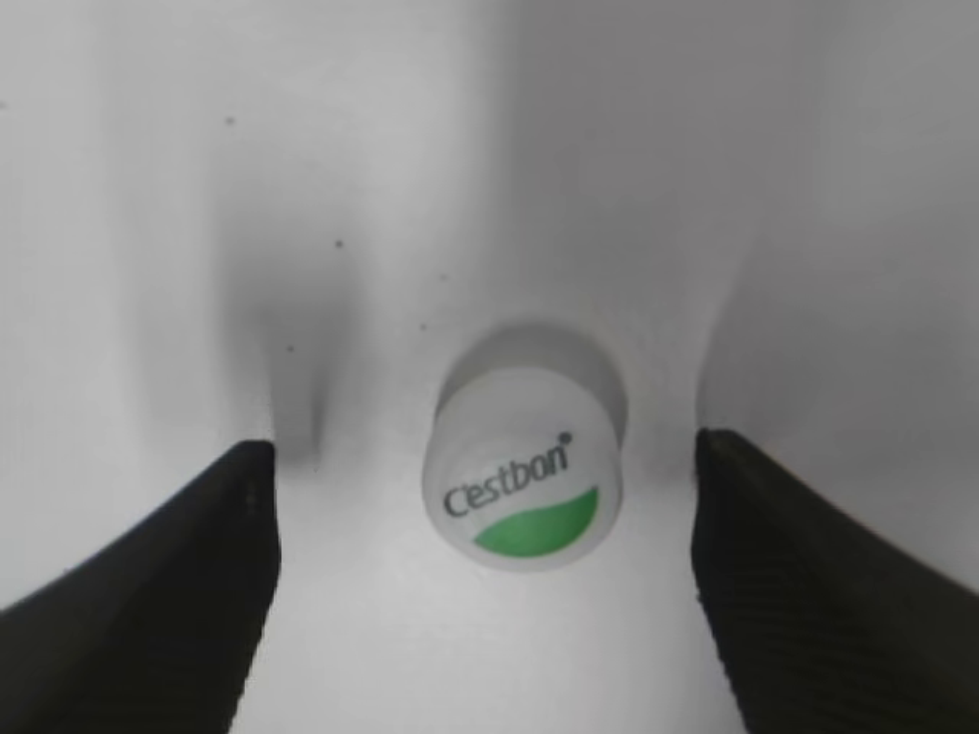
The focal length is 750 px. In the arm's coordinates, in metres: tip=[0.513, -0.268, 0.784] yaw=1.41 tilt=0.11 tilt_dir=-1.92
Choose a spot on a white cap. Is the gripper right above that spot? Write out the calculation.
White cap: at (528, 467)
Where the gripper would land: (485, 496)
Gap right in the picture ≈ 0.007 m
Gap up in the picture ≈ 0.008 m
Picture right, in the arm's axes = (cos(yaw), sin(yaw)) = (cos(1.41), sin(1.41)) = (0.160, 0.987)
Picture up, in the arm's axes = (-sin(yaw), cos(yaw)) = (-0.987, 0.160)
Move = gap right × picture right + gap up × picture up = 0.007 × (0.160, 0.987) + 0.008 × (-0.987, 0.160) = (-0.007, 0.008) m
Goal = tip + move = (0.513, -0.268) + (-0.007, 0.008) = (0.506, -0.260) m
Distance to move = √((-0.007)² + 0.008²) = 0.011 m
Lined up (within 0.02 m)? 0.011 < 0.02, so yes
